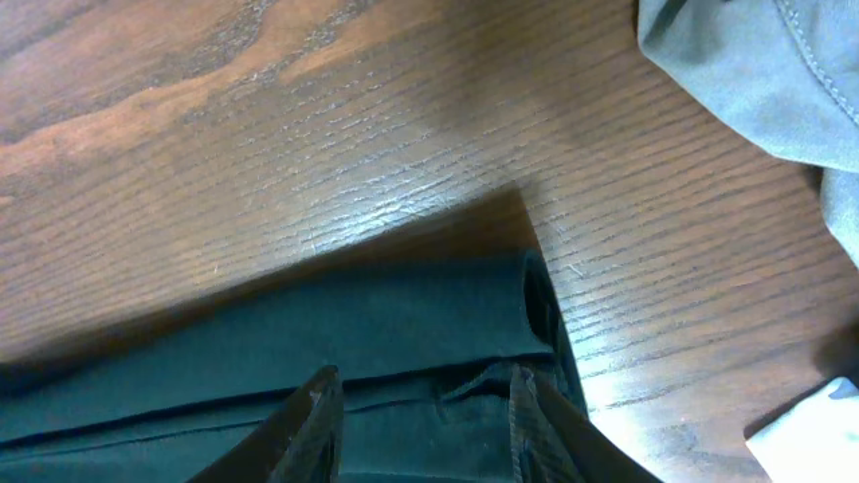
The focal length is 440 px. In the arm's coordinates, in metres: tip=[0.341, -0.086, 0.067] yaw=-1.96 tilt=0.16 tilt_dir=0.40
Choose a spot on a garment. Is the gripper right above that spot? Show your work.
Garment: pixel (761, 55)
Where the gripper would land: (447, 279)
Error right in the image ≈ 0.079 m
Error up in the image ≈ 0.073 m
Image right, in the arm's axes = (cos(yaw), sin(yaw)) = (cos(-1.96), sin(-1.96)) = (-0.379, -0.925)
Image up, in the arm's axes = (-sin(yaw), cos(yaw)) = (0.925, -0.379)
Move = error right × image right + error up × image up = 0.079 × (-0.379, -0.925) + 0.073 × (0.925, -0.379) = (0.038, -0.101) m
Goal = tip + move = (0.341, -0.086) + (0.038, -0.101) = (0.379, -0.187) m
Distance to move = √(0.038² + (-0.101)²) = 0.108 m
Lined up (within 0.02 m)? 0.108 ≥ 0.02, so no
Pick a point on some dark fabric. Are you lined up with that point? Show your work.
Dark fabric: pixel (416, 326)
Where the gripper would land: (447, 279)
Error right in the image ≈ -0.010 m
Error up in the image ≈ -0.017 m
Image right, in the arm's axes = (cos(yaw), sin(yaw)) = (cos(-1.96), sin(-1.96)) = (-0.379, -0.925)
Image up, in the arm's axes = (-sin(yaw), cos(yaw)) = (0.925, -0.379)
Move = error right × image right + error up × image up = -0.010 × (-0.379, -0.925) + (-0.017) × (0.925, -0.379) = (-0.012, 0.016) m
Goal = tip + move = (0.341, -0.086) + (-0.012, 0.016) = (0.329, -0.070) m
Distance to move = √((-0.012)² + 0.016²) = 0.02000 m
Lined up (within 0.02 m)? 0.02000 ≥ 0.02, so no
